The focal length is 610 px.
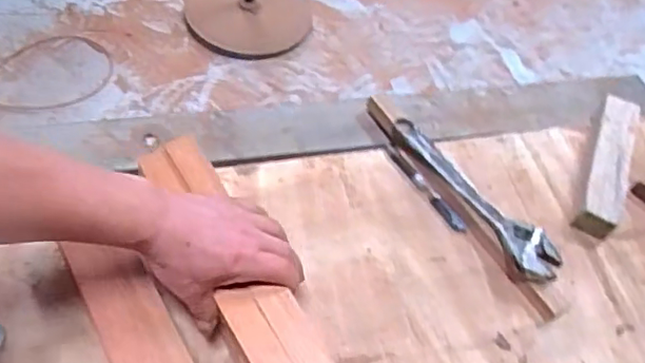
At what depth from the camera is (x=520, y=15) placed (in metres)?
2.140

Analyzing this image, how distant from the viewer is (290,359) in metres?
0.499

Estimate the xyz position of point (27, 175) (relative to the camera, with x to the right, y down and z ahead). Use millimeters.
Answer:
(-191, -4, 374)

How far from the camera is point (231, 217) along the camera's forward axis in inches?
20.36

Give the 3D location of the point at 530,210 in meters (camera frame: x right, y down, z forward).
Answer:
(0.235, 0.033, 0.753)

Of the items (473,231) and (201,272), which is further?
(473,231)

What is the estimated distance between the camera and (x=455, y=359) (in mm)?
630

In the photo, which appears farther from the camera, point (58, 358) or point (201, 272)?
point (58, 358)

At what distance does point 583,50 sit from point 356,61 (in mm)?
757

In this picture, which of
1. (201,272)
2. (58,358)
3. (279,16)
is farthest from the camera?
(279,16)

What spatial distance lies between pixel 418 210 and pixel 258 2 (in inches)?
54.49

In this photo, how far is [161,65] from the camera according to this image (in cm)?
172.2

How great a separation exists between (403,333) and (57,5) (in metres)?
1.572

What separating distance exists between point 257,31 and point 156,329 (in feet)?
4.841

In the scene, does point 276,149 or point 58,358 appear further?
point 276,149

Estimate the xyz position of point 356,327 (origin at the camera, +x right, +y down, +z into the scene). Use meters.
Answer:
(0.032, 0.147, 0.630)

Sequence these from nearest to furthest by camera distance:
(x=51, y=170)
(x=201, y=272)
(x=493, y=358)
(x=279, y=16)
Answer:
1. (x=51, y=170)
2. (x=201, y=272)
3. (x=493, y=358)
4. (x=279, y=16)

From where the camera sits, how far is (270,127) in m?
0.762

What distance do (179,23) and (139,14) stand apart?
0.430ft

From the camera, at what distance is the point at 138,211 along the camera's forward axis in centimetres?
44.7

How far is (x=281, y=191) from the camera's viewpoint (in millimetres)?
698

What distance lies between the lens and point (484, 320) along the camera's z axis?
661 mm

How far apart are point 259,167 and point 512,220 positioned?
28.4 cm
